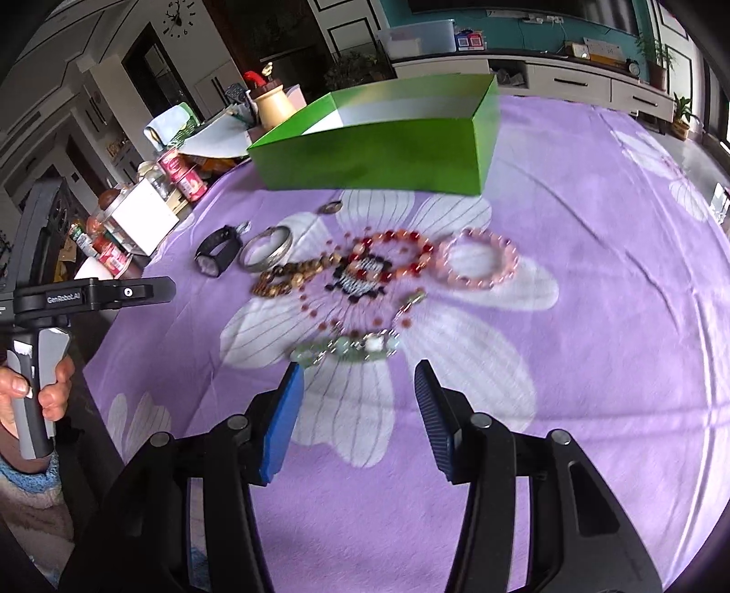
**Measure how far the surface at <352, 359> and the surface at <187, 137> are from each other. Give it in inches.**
29.8 in

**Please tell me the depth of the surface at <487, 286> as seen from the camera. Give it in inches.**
6.5 in

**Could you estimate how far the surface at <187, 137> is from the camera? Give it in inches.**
21.7 in

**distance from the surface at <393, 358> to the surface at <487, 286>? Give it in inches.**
3.0 in

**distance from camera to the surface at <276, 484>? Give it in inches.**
5.2 in

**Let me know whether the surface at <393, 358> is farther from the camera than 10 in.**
No

